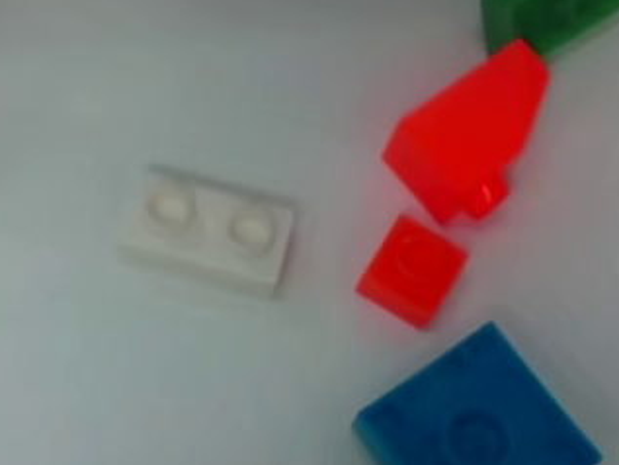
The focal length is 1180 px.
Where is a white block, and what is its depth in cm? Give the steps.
Position in the image: (188, 225)
Opposite edges: (130, 209), (286, 252)
Span in the image = √((286 - 130)² + (252 - 209)²) = 162 px
Real span ≈ 3.1 cm
Depth = focal length × real span / span in the image = 1180 × 3.1 / 162 = 22.6 cm
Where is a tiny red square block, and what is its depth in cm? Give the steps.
Position in the image: (411, 276)
Opposite edges: (390, 309), (436, 232)
Span in the image = √((436 - 390)² + (309 - 232)²) = 90 px
Real span ≈ 1.7 cm
Depth = focal length × real span / span in the image = 1180 × 1.7 / 90 = 22.3 cm
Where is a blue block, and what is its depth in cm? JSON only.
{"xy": [471, 440], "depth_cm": 21.4}
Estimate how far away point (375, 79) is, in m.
0.245
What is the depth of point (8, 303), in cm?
22.7
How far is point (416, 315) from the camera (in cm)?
22.5
